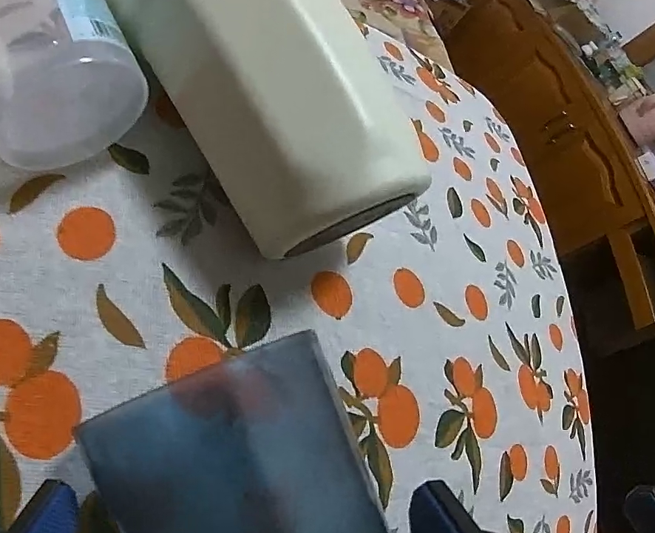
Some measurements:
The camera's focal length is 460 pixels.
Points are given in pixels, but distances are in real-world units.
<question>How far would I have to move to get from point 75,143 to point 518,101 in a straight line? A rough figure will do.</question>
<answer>about 1.6m</answer>
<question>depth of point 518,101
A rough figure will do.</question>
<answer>about 1.5m</answer>
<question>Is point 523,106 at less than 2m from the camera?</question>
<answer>yes</answer>
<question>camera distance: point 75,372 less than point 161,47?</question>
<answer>yes</answer>
